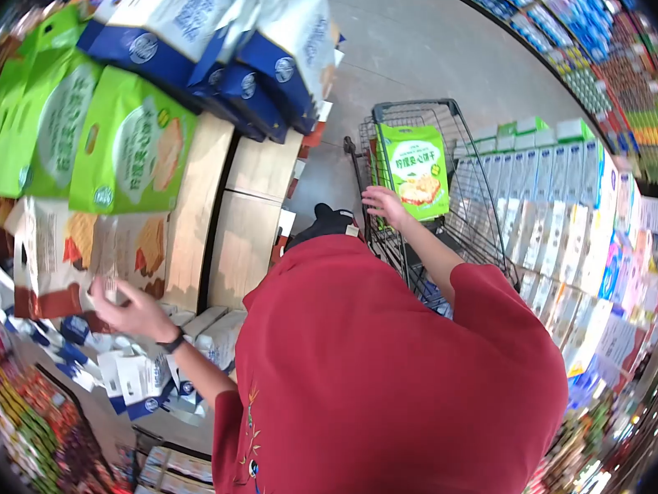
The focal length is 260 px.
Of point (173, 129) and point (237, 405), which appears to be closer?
point (237, 405)

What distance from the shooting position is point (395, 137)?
86.4cm

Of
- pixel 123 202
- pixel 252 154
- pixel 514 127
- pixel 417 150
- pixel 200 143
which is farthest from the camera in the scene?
pixel 514 127

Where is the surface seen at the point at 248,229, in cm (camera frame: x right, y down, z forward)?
(-26.3, -5.8, 81.1)

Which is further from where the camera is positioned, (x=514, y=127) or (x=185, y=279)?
(x=514, y=127)

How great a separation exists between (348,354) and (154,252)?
0.609 metres

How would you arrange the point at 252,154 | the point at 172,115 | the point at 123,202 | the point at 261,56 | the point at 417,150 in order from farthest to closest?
the point at 417,150 > the point at 252,154 > the point at 172,115 > the point at 123,202 > the point at 261,56

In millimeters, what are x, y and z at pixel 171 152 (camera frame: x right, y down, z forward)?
(-397, -238, 528)

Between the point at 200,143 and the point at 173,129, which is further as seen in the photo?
the point at 200,143

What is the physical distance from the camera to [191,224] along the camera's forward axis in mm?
654

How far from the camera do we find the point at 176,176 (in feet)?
1.941

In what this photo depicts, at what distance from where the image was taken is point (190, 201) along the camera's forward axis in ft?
2.115

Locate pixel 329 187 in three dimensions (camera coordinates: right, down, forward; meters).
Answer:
(0.005, -0.373, 1.590)

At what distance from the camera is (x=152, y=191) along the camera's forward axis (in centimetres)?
49.8

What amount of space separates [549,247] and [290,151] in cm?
98.9

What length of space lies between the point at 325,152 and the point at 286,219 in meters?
0.900

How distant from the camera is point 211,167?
25.06 inches

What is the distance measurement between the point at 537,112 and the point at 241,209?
2.630 metres

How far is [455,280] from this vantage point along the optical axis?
360 mm

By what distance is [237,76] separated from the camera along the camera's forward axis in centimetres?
37.1

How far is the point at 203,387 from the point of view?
39.3 centimetres

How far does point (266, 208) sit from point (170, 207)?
309mm

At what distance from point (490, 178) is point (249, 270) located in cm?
129.2
